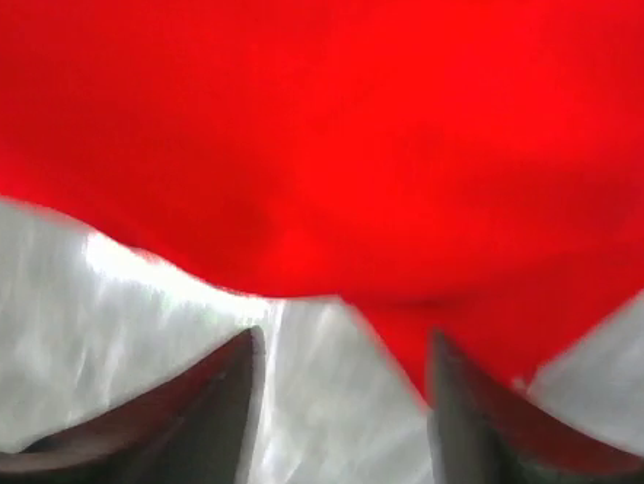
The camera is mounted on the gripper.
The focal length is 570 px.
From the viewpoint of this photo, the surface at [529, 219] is 21.1 cm away.
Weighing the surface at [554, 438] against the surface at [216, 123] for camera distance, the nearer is the surface at [554, 438].
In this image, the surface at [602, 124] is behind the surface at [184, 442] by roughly 12.5 cm.
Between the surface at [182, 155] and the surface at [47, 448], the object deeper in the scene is the surface at [182, 155].
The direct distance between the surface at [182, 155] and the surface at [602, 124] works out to 15.9 cm.
